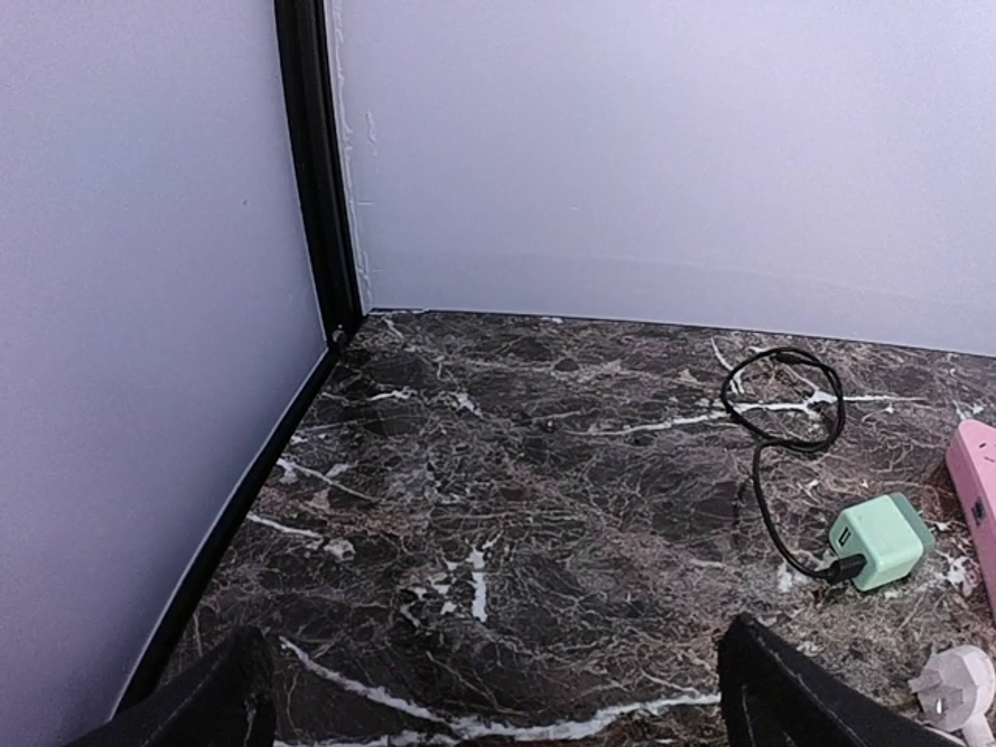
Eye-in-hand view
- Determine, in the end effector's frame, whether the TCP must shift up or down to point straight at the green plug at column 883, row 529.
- Down.
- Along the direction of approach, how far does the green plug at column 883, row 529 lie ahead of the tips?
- 93 mm.
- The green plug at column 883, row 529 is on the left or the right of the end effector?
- Right.
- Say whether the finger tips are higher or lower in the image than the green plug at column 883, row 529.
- Lower.
